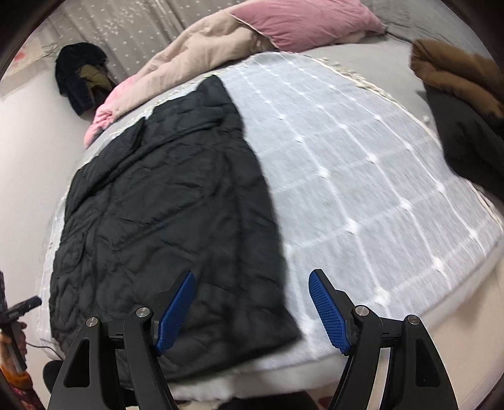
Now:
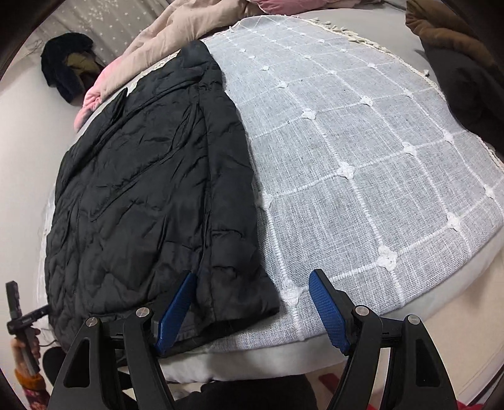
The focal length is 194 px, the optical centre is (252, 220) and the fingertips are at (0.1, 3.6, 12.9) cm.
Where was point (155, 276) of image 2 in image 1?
[191, 310]
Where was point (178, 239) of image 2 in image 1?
[216, 282]
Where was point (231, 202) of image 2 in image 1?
[266, 256]
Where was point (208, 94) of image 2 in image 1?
[232, 143]
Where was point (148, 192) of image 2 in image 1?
[182, 236]
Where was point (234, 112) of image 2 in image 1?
[257, 165]
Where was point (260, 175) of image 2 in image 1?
[281, 228]
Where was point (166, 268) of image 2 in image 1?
[202, 305]
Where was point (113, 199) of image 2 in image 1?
[141, 235]
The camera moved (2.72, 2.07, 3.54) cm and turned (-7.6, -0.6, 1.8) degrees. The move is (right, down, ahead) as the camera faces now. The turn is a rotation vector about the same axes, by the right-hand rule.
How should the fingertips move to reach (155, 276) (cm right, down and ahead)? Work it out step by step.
Match in image 1: (191, 310)
Lens distortion: too large to triangulate
Depth ≈ 14.9 cm
Right of the camera ≈ -8.4 cm
Down from the camera ≈ 4.8 cm
From the fingertips = (right, down, depth) − fingertips = (-8.4, 4.8, 14.9) − (0.1, 3.6, 12.9) = (-8.5, 1.2, 2.0) cm
If I closed now, would that point be between the fingertips? no
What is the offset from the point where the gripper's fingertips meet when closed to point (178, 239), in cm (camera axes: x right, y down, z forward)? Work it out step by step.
Match in image 1: (216, 282)
Lens distortion: small
With the camera's turn undone = (216, 282) rotated by (7.6, 0.6, -1.8) degrees = (221, 256)
Shift in x = 221 − 178 = 43 px
Pixels from centre = 221 − 252 = -31 px
Depth = (focal length × move right − pixels from centre × move ahead) / shift = (194 × 2.72 − (-31) × 3.54) / 43 = (527.68 − (-109.74)) / 43 = 637.42 / 43 = 14.8 cm
Right of the camera ≈ -6.0 cm
Down from the camera ≈ 1.6 cm
From the fingertips = (right, down, depth) − fingertips = (-6.0, 1.6, 14.8) − (0.1, 3.6, 12.9) = (-6.1, -2.0, 1.9) cm
If I closed now, would that point be between the fingertips? no
